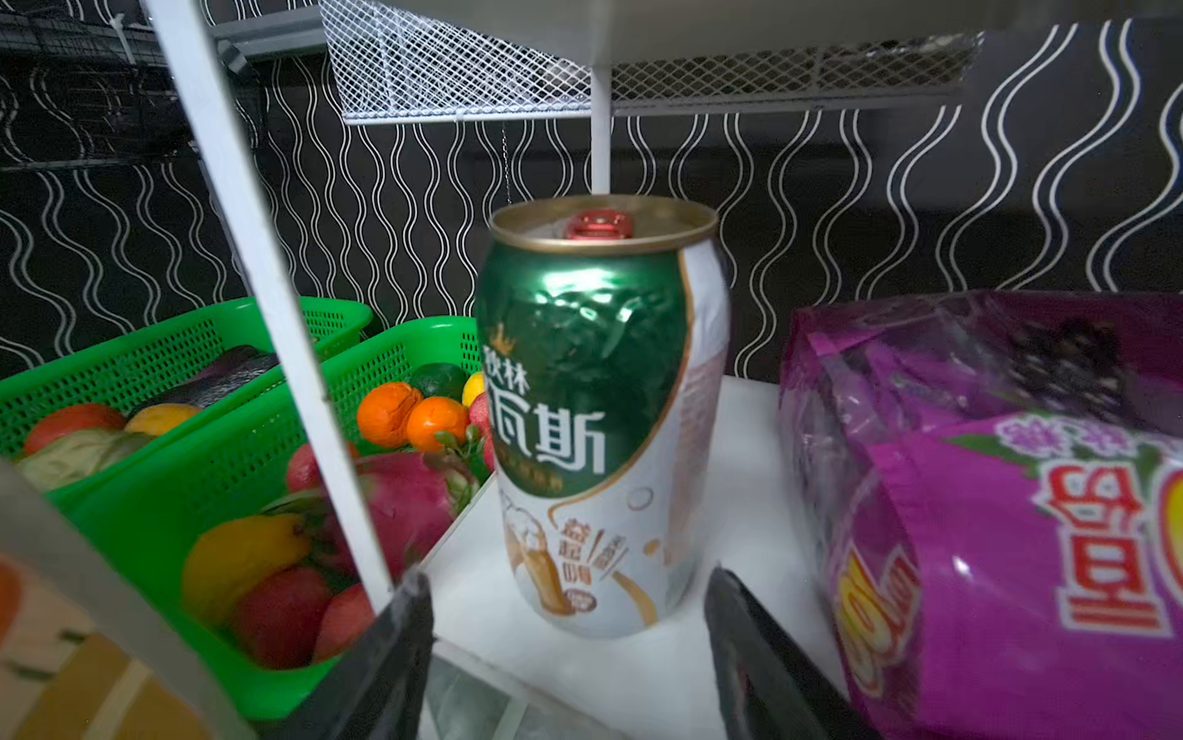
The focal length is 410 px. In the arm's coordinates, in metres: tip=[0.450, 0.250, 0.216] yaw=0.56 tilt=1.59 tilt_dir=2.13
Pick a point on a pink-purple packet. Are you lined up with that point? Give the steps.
Pink-purple packet: at (992, 511)
Where the gripper would land, going straight down: (566, 714)
Gap right in the picture ≈ 0.086 m
Gap up in the picture ≈ -0.001 m
Picture right, in the arm's axes = (cos(yaw), sin(yaw)) = (cos(0.56), sin(0.56)) = (0.847, 0.531)
Picture up, in the arm's axes = (-sin(yaw), cos(yaw)) = (-0.531, 0.847)
Move = gap right × picture right + gap up × picture up = 0.086 × (0.847, 0.531) + (-0.001) × (-0.531, 0.847) = (0.073, 0.045) m
Target = tip + move = (0.450, 0.250) + (0.073, 0.045) = (0.523, 0.295) m
Length of the move = √(0.073² + 0.045²) = 0.086 m
Lined up (within 0.02 m)? 0.086 ≥ 0.02, so no
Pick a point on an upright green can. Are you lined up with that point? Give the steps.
Upright green can: at (594, 409)
Where the gripper would land, going straight down: (566, 714)
Gap right in the picture ≈ 0.007 m
Gap up in the picture ≈ 0.012 m
Picture right, in the arm's axes = (cos(yaw), sin(yaw)) = (cos(0.56), sin(0.56)) = (0.847, 0.531)
Picture up, in the arm's axes = (-sin(yaw), cos(yaw)) = (-0.531, 0.847)
Move = gap right × picture right + gap up × picture up = 0.007 × (0.847, 0.531) + 0.012 × (-0.531, 0.847) = (0.000, 0.014) m
Target = tip + move = (0.450, 0.250) + (0.000, 0.014) = (0.450, 0.264) m
Length of the move = √(0.000² + 0.014²) = 0.014 m
Lined up (within 0.02 m)? 0.014 < 0.02, so yes
